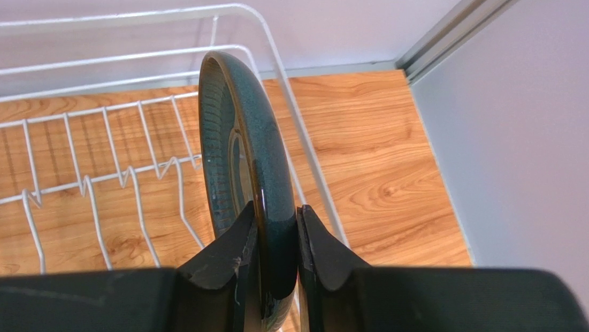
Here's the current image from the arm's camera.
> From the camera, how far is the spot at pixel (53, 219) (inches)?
11 inches.
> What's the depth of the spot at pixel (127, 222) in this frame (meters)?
0.29 meters.
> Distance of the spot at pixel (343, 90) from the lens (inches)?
16 inches.
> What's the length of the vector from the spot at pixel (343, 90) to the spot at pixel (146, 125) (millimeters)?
224 millimeters.
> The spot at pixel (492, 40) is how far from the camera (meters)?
0.39 meters.
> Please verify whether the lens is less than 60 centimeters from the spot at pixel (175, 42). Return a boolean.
True
